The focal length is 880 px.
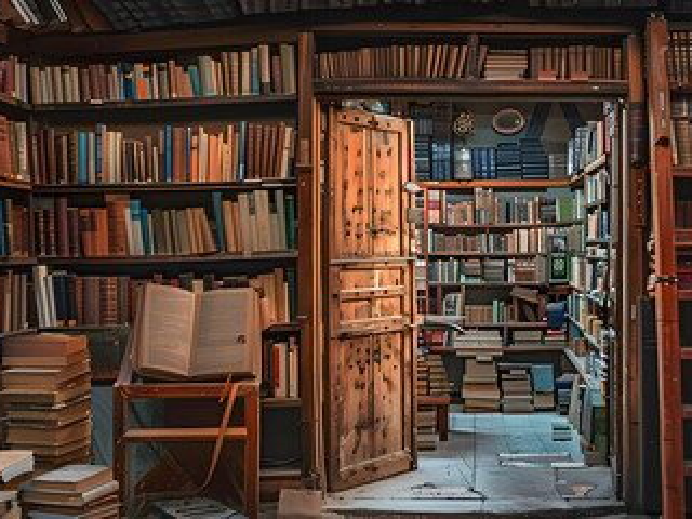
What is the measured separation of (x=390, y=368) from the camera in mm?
5613

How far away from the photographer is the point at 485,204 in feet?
28.6

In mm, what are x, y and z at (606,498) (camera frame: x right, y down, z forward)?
(1477, 1354, 4871)

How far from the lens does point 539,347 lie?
8561mm

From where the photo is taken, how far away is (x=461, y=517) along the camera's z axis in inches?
182

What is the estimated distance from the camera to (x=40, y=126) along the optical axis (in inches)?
209

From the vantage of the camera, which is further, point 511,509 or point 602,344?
point 602,344

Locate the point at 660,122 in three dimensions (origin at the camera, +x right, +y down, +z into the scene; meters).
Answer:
(1.51, -0.66, 4.09)

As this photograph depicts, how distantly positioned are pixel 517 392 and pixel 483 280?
124 centimetres

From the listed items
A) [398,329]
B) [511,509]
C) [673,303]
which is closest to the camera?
[673,303]

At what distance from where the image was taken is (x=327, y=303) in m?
5.11

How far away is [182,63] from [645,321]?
297cm

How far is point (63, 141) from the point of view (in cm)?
514

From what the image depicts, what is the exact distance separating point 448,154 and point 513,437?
311 cm

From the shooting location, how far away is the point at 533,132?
8.95 meters

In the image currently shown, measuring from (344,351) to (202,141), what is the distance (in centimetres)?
145

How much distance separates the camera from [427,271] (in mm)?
8642

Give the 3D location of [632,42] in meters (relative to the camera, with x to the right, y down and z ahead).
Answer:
(1.56, -1.18, 4.66)

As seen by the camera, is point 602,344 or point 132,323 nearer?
point 132,323

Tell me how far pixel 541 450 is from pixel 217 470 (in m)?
2.53

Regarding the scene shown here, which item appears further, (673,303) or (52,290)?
(52,290)

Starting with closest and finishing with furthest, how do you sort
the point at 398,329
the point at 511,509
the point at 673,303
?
the point at 673,303 → the point at 511,509 → the point at 398,329

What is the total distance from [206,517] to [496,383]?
4456 millimetres
